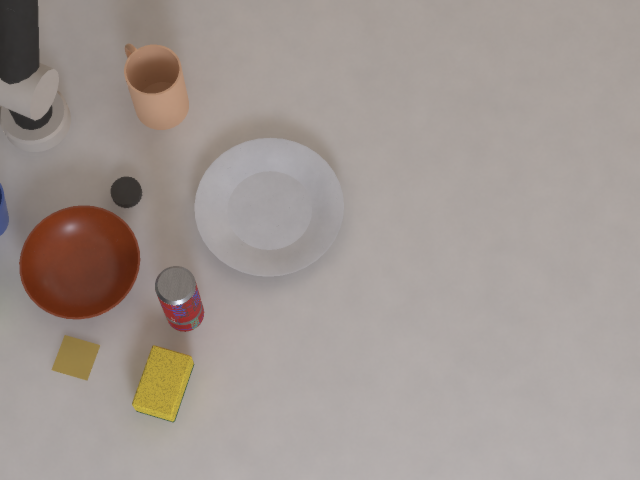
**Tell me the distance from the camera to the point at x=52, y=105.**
about 175 cm

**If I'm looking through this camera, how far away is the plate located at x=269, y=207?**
about 173 cm

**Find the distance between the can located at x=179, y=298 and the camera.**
about 154 cm

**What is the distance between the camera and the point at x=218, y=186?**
about 173 cm

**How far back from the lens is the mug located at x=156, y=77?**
about 178 cm

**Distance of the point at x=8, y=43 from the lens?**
about 157 cm

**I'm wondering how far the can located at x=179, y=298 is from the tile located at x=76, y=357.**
about 21 cm

